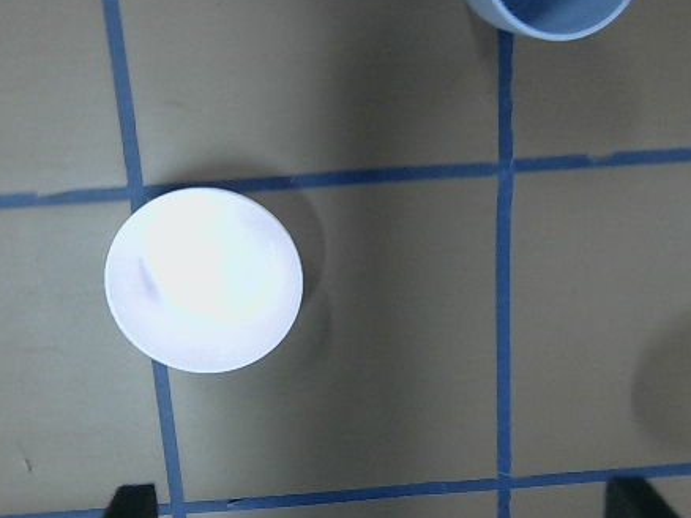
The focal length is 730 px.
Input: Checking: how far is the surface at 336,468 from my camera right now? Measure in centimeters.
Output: 53.4 cm
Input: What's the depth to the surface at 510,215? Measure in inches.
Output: 19.2 in
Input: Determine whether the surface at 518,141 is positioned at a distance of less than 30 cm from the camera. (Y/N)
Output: N
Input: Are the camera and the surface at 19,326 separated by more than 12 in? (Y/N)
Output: Y
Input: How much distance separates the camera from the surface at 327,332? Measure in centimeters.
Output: 50.2 cm
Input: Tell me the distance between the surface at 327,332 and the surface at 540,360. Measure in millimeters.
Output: 151 mm
